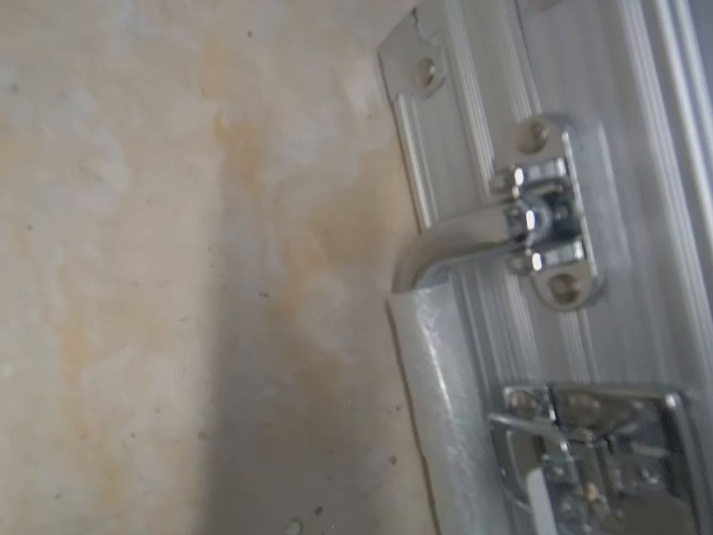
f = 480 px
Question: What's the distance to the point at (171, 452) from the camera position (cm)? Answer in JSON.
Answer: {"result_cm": 9.4}

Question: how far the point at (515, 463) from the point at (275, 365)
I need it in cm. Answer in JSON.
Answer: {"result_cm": 5.5}

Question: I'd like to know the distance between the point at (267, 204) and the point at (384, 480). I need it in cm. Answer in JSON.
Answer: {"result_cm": 7.0}

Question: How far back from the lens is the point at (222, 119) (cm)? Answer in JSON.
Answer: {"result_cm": 11.2}

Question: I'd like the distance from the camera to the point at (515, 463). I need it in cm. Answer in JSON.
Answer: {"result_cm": 11.1}

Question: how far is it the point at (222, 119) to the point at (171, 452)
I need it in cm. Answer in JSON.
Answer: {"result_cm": 7.2}

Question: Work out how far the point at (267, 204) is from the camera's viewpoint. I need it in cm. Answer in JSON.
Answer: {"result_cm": 11.5}

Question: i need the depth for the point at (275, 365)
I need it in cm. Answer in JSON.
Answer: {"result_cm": 11.0}

